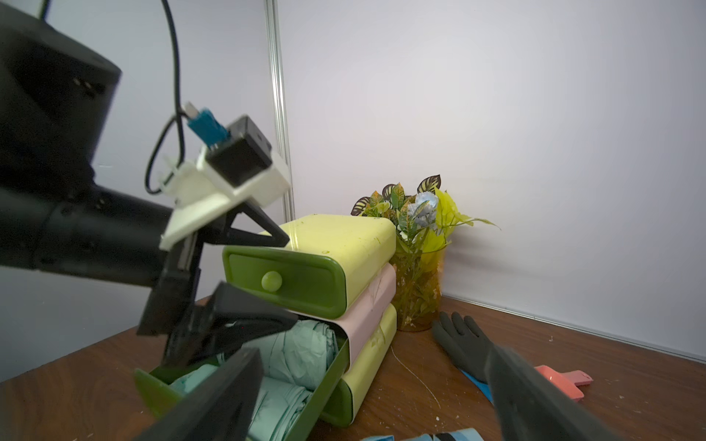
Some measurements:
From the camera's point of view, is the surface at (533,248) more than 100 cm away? No.
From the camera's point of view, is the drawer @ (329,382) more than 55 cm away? No.
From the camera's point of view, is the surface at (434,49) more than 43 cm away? Yes.
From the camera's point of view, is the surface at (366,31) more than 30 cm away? Yes.
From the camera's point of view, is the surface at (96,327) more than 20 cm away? Yes.
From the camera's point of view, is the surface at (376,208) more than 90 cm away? No.
